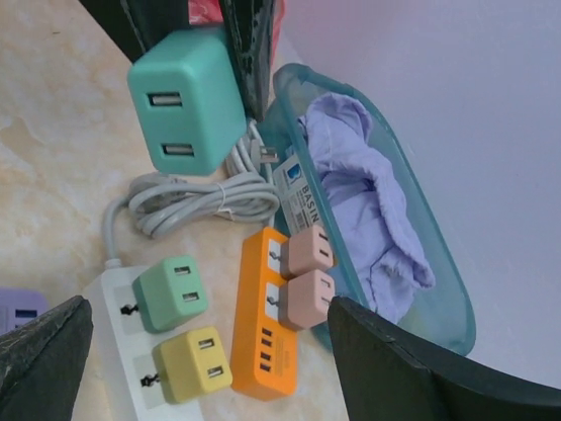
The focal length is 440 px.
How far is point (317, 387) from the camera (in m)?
0.43
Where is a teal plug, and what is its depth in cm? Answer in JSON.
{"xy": [181, 78], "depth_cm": 12.9}
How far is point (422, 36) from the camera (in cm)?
57.0
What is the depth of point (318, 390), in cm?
42.8
